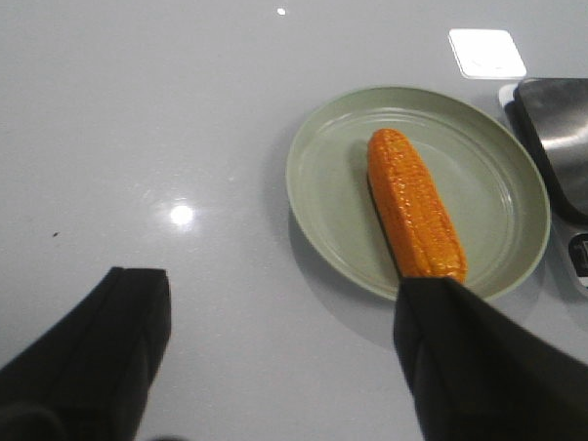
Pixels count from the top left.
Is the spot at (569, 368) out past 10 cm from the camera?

no

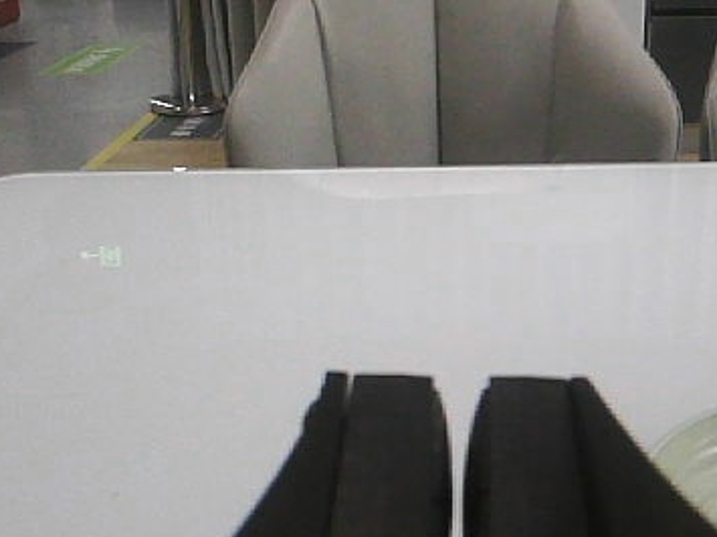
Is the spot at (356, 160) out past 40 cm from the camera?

yes

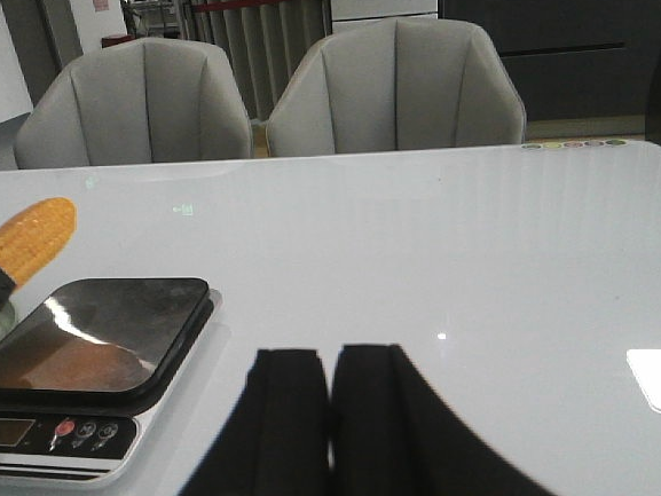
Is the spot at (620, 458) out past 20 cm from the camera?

yes

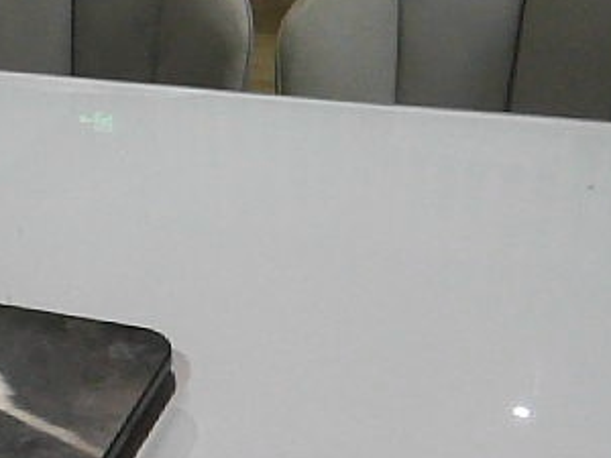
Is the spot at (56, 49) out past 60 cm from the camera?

yes

